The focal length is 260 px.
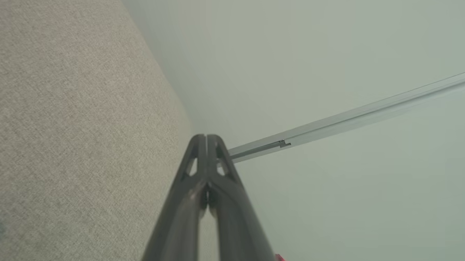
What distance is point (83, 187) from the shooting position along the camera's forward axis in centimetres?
18.6

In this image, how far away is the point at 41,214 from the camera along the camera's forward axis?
0.511ft

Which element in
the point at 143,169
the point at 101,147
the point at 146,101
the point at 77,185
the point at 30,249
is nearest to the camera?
the point at 30,249

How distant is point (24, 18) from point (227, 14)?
1.385 feet

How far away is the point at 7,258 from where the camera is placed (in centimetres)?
13.4

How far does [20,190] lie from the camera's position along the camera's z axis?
146 mm

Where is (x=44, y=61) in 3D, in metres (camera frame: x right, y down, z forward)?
(-0.146, -0.053, 0.183)

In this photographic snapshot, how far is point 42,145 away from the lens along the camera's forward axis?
6.50 inches

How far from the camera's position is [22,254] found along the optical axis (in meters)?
0.141

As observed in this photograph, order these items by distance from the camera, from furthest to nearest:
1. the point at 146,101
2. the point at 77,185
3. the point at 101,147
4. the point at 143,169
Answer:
the point at 146,101 → the point at 143,169 → the point at 101,147 → the point at 77,185

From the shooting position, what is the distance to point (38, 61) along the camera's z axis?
0.583 feet

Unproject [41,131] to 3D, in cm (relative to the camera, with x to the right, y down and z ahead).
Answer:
(-13.2, 0.1, 16.6)

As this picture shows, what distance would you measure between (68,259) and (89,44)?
0.187 meters

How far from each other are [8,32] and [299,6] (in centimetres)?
49.8

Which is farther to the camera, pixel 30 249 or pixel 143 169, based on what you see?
pixel 143 169

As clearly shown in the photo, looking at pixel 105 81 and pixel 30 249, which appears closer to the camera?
pixel 30 249

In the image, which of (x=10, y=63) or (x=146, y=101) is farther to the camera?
(x=146, y=101)

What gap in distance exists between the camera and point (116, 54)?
275 mm

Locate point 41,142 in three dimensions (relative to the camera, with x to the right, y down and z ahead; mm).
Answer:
(-130, 9, 165)

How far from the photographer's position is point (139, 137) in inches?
10.55

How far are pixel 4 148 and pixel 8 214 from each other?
0.126ft

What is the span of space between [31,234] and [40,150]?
0.052 m
